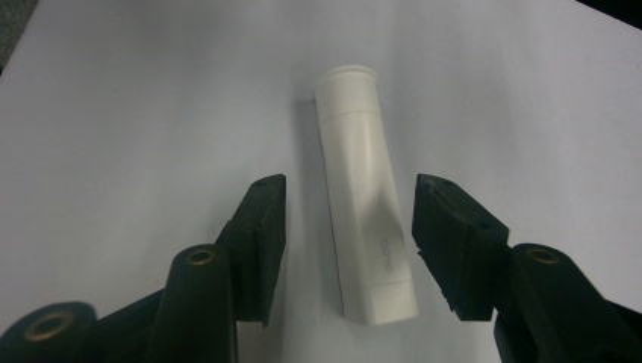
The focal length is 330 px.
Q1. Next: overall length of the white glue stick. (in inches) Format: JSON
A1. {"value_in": 3.6}

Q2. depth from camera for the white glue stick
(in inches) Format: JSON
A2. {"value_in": 4.2}

